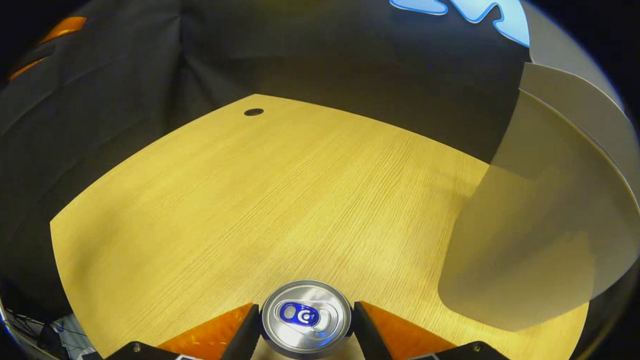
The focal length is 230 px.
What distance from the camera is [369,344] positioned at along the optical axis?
88mm

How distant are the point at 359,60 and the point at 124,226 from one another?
2.025 ft

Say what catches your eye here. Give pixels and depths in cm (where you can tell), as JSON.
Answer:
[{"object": "open bin", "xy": [553, 226]}, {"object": "upright pop can", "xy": [306, 310], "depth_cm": 10.6}, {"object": "pale wooden desktop", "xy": [274, 198], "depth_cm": 32.8}]

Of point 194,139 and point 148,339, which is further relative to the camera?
point 194,139

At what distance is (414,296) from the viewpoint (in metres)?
0.21

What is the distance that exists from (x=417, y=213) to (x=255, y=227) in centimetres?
23.3

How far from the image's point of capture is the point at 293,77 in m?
0.60

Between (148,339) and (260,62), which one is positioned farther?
(260,62)

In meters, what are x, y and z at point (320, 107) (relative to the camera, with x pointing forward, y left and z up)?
(0.621, -0.004, 0.235)

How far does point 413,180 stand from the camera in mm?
378

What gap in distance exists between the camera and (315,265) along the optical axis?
244 millimetres

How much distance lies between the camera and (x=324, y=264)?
246mm

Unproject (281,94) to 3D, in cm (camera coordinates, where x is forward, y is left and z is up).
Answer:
(67.8, 11.8, 31.7)

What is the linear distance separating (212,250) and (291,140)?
11.77 inches

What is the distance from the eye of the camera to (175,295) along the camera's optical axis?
193 mm

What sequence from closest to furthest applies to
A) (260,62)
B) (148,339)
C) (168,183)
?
1. (148,339)
2. (168,183)
3. (260,62)

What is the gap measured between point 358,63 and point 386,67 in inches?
2.69

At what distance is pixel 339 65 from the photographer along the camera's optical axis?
50.7 cm
